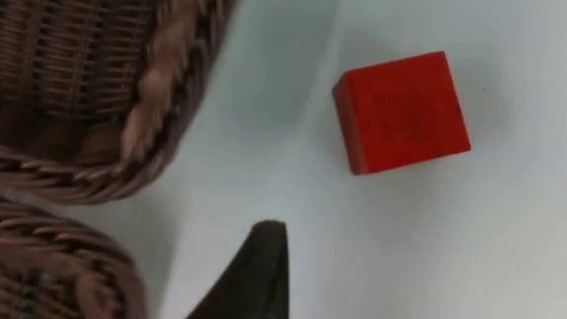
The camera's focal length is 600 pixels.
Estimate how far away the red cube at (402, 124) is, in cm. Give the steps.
Actual size ≈ 4.7 cm
Edge pixels: (387, 63), (412, 163)
Size in the image = √((412 − 387)² + (163 − 63)²) = 103 px
Depth = focal length × actual size ÷ size in the image = 600 × 4.7 ÷ 103 = 27.4 cm
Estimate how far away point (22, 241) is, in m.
0.23
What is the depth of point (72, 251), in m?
0.23
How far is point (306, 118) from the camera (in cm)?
31.8
